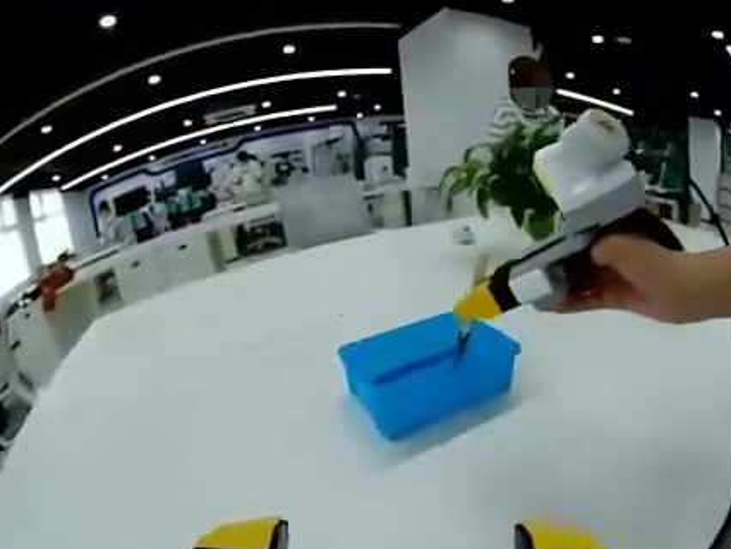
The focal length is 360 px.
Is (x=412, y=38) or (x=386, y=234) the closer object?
(x=386, y=234)

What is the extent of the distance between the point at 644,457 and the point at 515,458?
5.11 inches

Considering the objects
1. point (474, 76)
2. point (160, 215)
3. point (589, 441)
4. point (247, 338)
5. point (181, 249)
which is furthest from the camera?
point (160, 215)

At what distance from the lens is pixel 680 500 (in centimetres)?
16.7

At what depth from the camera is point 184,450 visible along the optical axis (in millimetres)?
337

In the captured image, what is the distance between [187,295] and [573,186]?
0.944m

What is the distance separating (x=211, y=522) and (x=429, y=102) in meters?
3.687

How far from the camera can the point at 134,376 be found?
0.521 metres

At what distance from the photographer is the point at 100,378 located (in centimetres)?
53.9

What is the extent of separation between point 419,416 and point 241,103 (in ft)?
17.754

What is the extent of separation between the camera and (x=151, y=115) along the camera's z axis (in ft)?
14.085

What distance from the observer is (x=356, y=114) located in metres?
5.058

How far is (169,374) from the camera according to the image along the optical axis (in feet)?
1.669

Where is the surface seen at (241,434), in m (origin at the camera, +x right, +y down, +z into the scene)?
(-0.142, 0.170, 0.353)

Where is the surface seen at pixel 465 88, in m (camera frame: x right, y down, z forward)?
(0.814, -1.681, 2.806)

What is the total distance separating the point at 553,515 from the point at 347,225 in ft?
5.576

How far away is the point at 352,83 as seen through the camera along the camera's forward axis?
15.776ft

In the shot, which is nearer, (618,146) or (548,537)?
(548,537)

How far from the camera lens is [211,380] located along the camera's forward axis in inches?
18.62

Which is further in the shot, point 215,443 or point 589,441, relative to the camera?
point 215,443

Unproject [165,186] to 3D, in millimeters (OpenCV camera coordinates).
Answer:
(-2968, -1438, 4715)

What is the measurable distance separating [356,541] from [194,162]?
5541mm

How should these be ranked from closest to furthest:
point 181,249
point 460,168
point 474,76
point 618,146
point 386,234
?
point 618,146 < point 460,168 < point 386,234 < point 181,249 < point 474,76
